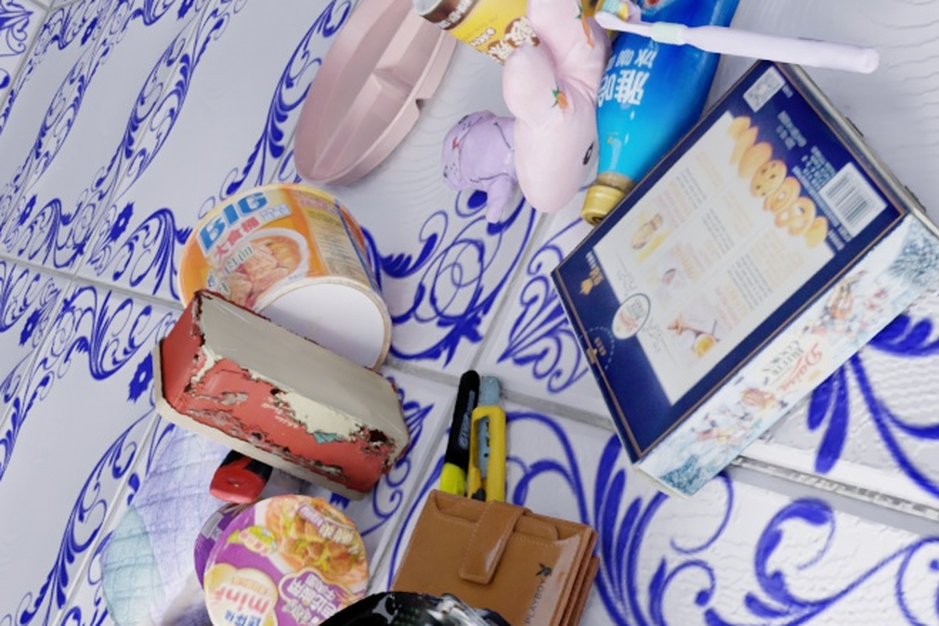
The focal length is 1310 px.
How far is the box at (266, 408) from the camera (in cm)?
88.9
